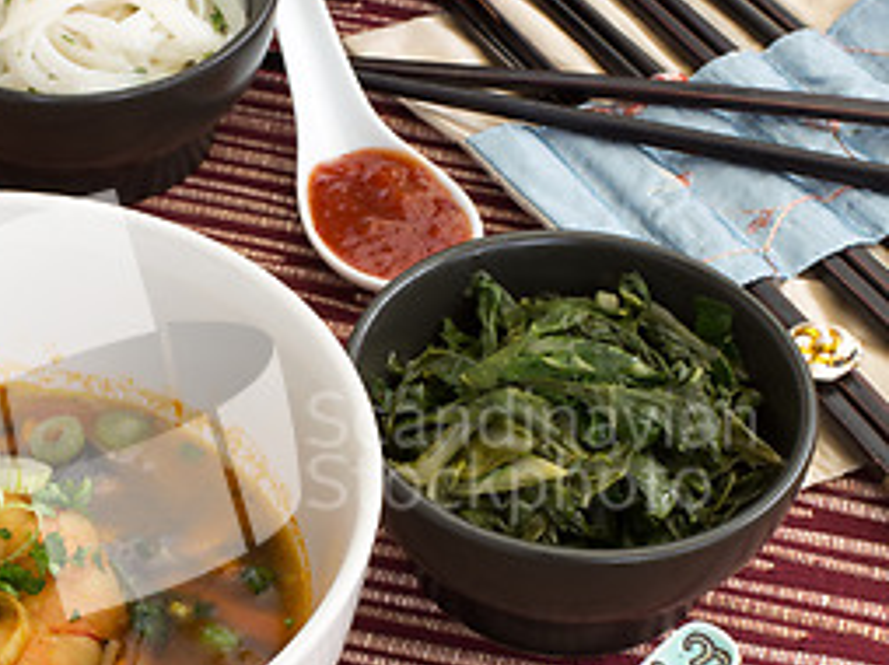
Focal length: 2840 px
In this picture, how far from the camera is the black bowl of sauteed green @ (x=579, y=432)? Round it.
Approx. 57cm
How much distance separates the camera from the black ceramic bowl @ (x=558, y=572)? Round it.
Approx. 54cm
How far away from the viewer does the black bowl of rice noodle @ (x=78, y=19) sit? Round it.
Approx. 65cm
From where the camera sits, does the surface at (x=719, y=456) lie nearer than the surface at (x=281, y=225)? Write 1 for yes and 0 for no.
1
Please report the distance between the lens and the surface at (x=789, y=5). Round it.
Approx. 73cm
